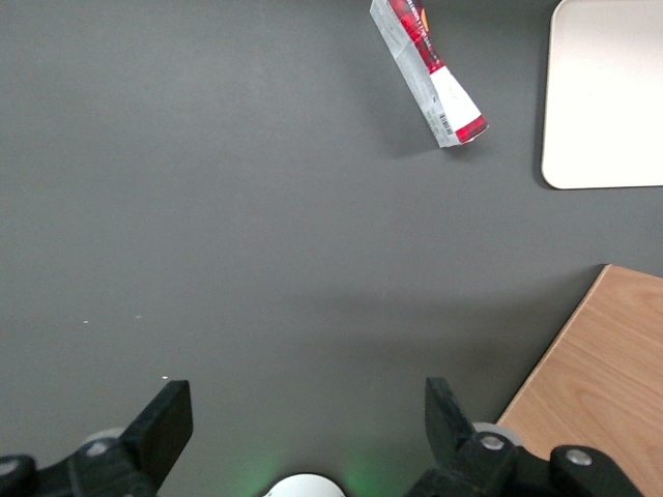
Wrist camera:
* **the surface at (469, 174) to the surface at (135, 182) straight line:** 19.3 in
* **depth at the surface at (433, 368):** 25.7 in
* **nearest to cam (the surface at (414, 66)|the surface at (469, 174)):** The surface at (414, 66)
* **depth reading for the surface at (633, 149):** 23.4 in
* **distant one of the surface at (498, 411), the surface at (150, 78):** The surface at (498, 411)
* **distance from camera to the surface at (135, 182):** 22.9 in
